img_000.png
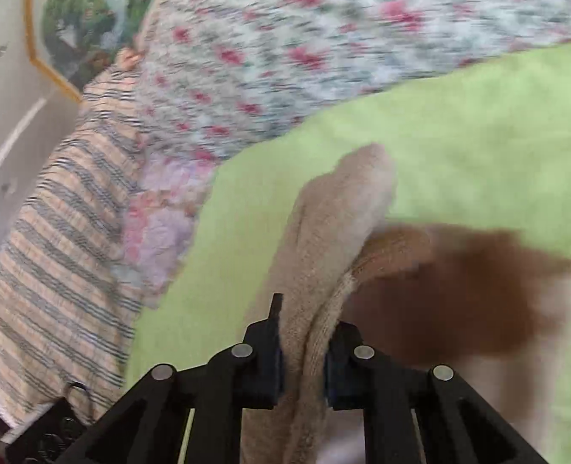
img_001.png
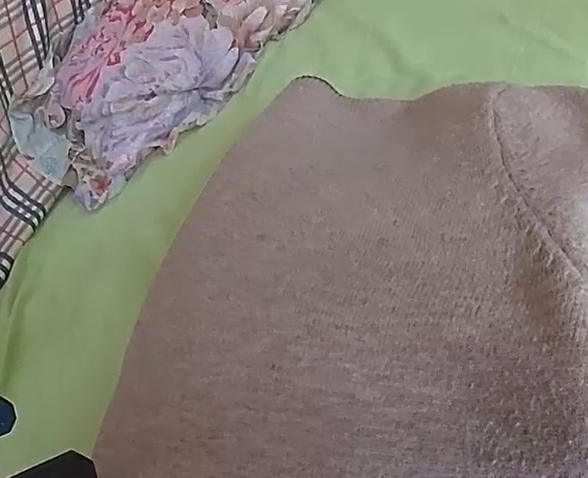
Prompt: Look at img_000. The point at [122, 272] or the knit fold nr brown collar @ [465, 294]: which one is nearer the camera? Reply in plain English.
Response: It looks like the knit fold nr brown collar @ [465, 294] is nearer.

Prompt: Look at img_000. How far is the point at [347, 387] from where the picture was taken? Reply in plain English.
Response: It's roughly 67 millimetres from the lens.

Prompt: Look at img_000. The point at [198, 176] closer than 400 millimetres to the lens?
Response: no

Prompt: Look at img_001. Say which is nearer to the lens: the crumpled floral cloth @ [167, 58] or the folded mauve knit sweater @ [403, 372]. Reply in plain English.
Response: It's the folded mauve knit sweater.

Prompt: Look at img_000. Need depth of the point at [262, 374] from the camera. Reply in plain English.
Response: Approximately 73 millimetres.

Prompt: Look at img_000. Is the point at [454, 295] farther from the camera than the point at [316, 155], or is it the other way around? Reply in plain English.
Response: The more distant is the point at [316, 155].

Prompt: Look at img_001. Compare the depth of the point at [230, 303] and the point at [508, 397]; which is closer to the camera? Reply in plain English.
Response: The point at [508, 397] is closer.

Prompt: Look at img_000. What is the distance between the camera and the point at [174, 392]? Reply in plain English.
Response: Depth: 63 millimetres.

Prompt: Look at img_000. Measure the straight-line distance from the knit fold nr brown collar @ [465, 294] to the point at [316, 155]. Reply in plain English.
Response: That's roughly 272 millimetres.

